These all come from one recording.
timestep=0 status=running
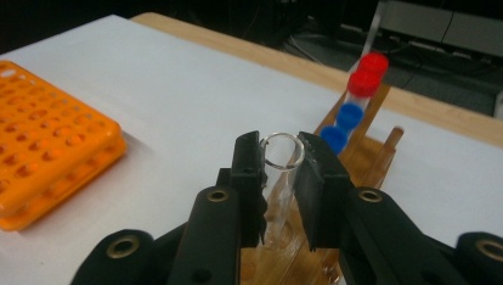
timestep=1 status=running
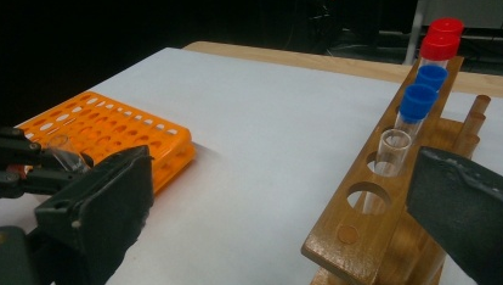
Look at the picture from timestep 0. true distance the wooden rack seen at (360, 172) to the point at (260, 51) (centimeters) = 34
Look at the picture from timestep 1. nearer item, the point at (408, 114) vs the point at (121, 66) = point at (408, 114)
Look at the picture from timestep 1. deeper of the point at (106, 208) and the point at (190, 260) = point at (190, 260)
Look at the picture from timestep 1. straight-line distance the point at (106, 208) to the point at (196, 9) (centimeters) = 170
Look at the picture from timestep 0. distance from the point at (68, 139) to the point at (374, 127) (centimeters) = 35
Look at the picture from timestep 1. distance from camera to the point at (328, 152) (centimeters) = 30
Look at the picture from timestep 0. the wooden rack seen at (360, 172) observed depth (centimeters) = 27
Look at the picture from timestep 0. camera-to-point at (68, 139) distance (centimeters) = 26
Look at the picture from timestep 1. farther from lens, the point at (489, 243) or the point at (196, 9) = point at (196, 9)
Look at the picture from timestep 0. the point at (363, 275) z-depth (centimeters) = 7
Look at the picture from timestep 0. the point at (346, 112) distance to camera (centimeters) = 17
